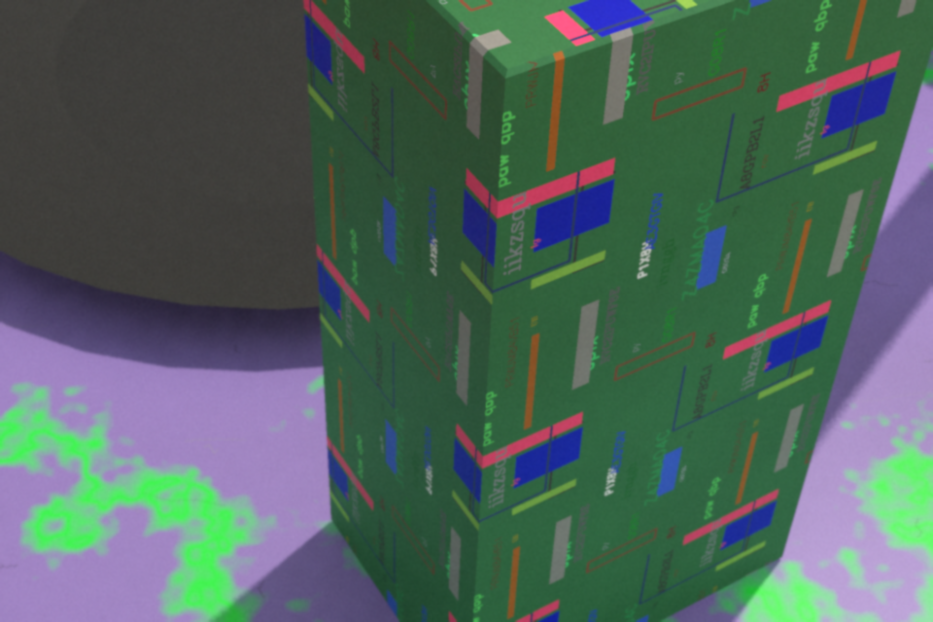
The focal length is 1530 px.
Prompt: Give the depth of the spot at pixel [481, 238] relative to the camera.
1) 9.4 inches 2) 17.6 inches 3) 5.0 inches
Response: 1)

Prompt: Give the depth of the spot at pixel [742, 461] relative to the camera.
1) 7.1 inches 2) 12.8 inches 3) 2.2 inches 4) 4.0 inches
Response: 2)

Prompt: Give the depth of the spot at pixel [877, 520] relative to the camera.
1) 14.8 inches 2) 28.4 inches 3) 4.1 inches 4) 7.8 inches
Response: 1)

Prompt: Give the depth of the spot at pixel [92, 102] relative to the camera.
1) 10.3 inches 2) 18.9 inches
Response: 2)

